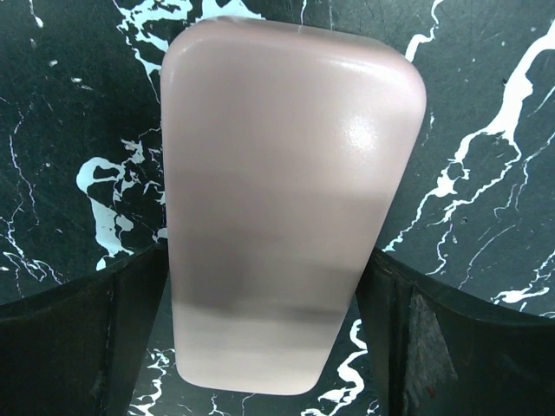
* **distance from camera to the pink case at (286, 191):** 10 centimeters.
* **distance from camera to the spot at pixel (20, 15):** 10 centimeters.
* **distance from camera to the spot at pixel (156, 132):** 12 centimeters.
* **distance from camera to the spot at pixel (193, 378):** 16 centimeters.
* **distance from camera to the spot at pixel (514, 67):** 11 centimeters.
